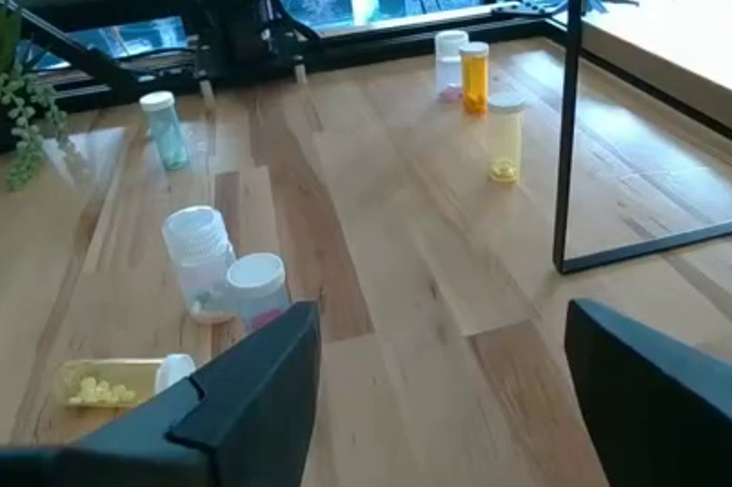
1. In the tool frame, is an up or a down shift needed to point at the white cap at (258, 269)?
down
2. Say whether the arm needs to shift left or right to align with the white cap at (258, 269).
left
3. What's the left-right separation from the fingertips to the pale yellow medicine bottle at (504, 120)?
6.6 cm to the right
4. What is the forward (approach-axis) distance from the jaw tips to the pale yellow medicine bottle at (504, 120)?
approx. 33.0 cm
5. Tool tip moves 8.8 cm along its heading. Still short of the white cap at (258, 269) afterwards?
yes
